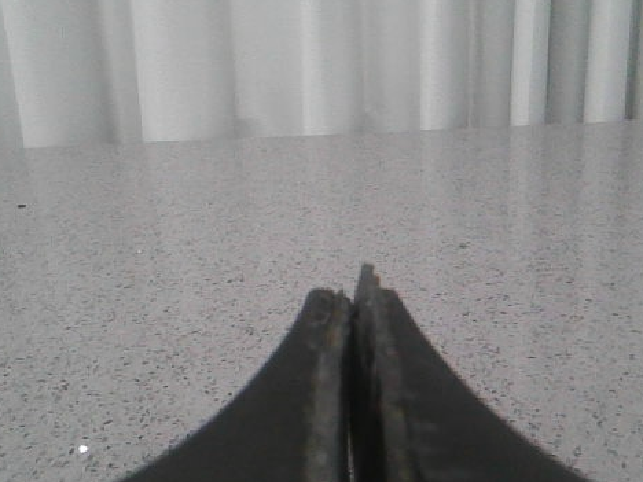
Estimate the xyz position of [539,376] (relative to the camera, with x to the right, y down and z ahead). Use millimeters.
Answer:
(95, 59, 295)

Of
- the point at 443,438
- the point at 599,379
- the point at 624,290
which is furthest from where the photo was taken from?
the point at 624,290

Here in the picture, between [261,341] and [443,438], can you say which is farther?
[261,341]

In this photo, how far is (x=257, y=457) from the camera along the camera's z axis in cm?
6.9

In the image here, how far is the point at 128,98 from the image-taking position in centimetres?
75.1

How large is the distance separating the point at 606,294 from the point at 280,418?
324 millimetres

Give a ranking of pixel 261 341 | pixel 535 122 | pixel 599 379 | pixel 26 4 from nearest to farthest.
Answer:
pixel 599 379
pixel 261 341
pixel 26 4
pixel 535 122

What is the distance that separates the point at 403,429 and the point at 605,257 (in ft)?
1.196

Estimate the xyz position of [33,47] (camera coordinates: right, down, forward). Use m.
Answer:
(-0.300, -0.203, 0.711)

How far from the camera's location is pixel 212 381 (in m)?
0.308

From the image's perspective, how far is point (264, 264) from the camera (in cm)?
42.4

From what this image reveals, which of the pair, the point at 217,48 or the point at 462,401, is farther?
the point at 217,48

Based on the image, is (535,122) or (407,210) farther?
(535,122)

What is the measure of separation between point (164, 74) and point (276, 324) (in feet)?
1.497

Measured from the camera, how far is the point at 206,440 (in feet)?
0.241

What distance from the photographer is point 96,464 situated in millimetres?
264

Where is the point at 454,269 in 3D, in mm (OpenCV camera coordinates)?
(79, 17, 399)

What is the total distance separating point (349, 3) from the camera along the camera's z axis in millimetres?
709

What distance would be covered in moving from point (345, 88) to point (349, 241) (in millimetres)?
338

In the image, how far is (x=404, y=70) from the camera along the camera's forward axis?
73.8 cm

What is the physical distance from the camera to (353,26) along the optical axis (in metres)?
0.720

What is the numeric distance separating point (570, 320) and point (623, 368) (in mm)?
44

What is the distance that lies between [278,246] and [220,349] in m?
0.127
